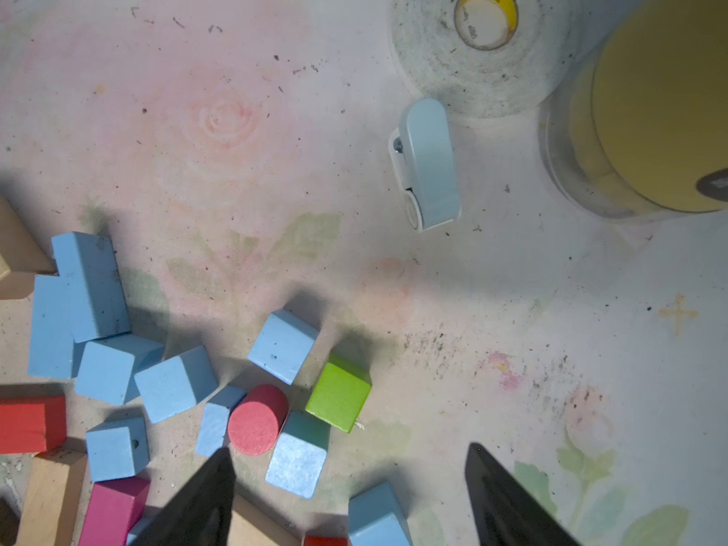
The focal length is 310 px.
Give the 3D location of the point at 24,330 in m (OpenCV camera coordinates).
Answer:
(-0.235, 0.037, 0.194)

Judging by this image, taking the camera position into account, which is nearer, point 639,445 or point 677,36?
point 677,36

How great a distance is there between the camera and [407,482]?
0.209 meters

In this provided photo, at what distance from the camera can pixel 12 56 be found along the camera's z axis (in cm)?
19.8

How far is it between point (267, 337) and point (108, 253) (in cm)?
12.5

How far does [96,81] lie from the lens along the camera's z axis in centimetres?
20.2

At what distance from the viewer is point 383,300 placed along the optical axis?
0.211 metres

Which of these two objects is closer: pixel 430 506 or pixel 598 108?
pixel 598 108

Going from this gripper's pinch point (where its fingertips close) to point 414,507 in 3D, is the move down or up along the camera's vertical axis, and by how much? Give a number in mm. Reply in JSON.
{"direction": "down", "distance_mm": 96}

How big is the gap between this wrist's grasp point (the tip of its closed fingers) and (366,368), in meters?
0.116

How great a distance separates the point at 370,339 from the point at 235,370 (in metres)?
0.095

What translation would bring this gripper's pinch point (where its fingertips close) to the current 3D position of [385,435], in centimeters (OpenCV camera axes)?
(2.0, 5.0, 11.5)

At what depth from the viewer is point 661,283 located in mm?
225

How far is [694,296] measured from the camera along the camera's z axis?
227 mm

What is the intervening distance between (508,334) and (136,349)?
24.3 centimetres

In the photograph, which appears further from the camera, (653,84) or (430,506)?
(430,506)

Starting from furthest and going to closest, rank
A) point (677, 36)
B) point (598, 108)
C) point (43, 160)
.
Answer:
point (43, 160)
point (598, 108)
point (677, 36)

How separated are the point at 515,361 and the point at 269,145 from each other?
0.714 feet

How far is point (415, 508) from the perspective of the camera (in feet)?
0.684

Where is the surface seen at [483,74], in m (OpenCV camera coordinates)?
(0.077, -0.121, 0.212)

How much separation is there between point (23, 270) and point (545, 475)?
362 millimetres

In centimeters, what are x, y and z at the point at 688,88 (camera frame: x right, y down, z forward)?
(12.5, -6.7, 13.1)

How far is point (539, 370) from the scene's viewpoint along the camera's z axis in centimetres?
21.7

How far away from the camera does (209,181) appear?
20.5 cm

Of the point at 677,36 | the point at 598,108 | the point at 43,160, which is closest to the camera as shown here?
the point at 677,36

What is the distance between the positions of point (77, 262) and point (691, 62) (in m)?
0.308

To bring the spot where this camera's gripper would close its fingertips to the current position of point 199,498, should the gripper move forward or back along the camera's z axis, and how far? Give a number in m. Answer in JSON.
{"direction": "back", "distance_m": 0.024}
